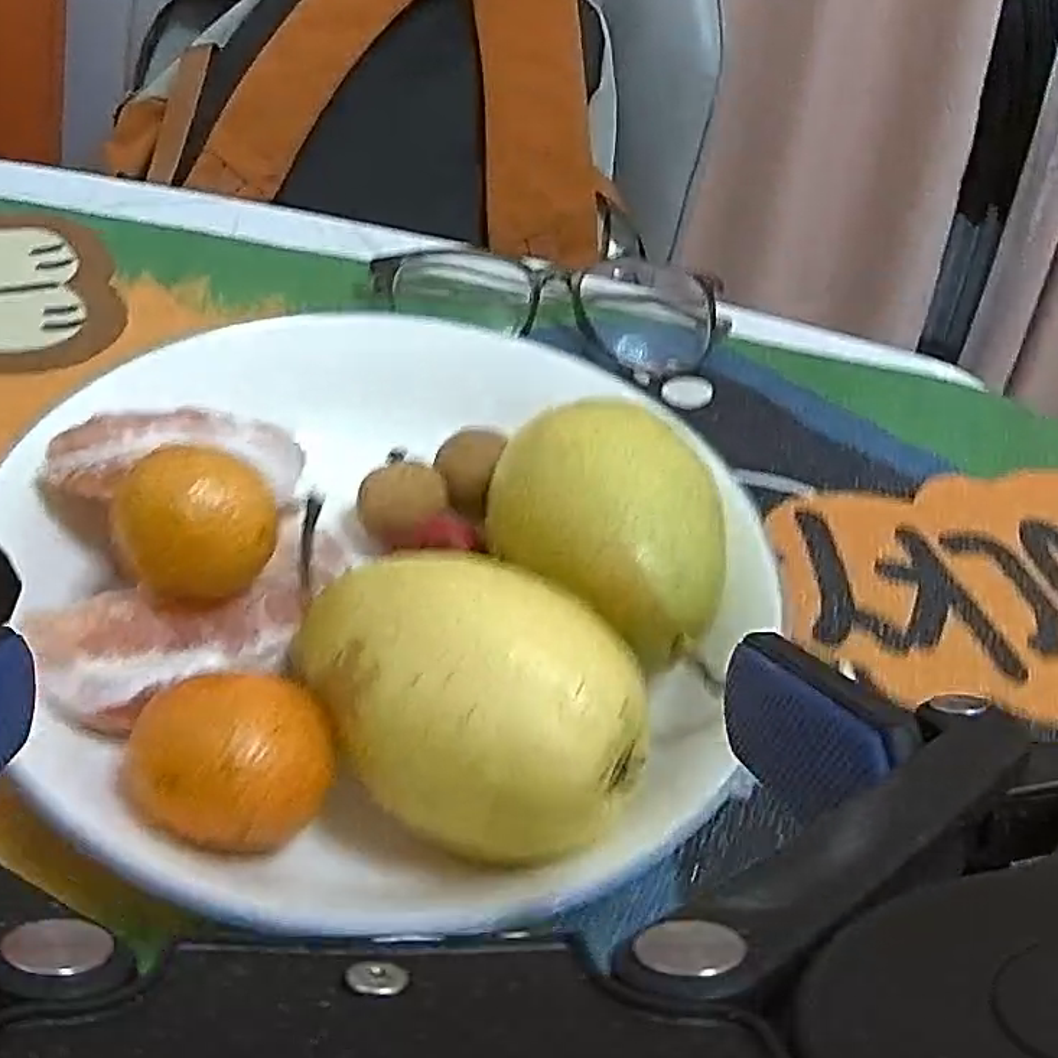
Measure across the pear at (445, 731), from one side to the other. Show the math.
Real size ≈ 5.7 cm
Edges: (387, 811), (553, 586)
Size in the image = sqrt((553 - 387)^2 + (811 - 586)^2) = 280 px
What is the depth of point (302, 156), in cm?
67.8
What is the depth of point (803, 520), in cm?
33.2
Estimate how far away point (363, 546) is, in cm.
30.0
